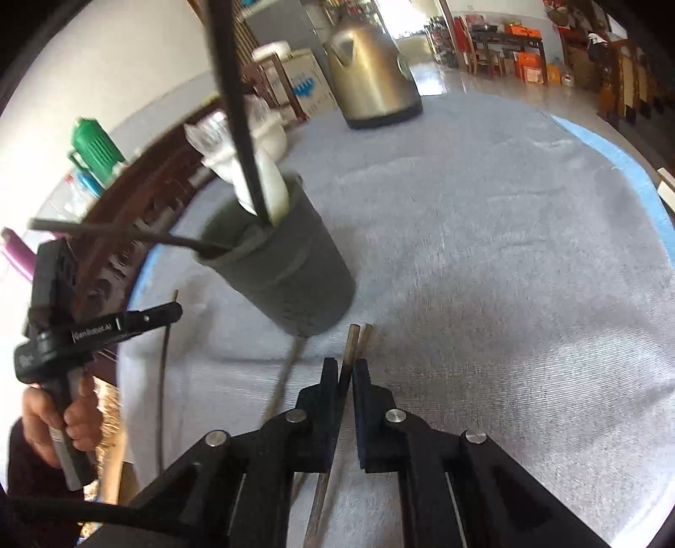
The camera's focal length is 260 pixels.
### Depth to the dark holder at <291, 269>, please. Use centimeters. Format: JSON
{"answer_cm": 14.9}

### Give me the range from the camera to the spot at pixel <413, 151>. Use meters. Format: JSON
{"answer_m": 0.304}

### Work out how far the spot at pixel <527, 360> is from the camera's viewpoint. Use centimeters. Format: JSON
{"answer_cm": 13.1}

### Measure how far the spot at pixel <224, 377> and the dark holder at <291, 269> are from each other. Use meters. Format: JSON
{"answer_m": 0.134}

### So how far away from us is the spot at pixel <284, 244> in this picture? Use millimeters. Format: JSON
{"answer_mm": 138}

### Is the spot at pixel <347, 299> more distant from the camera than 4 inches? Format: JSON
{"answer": true}

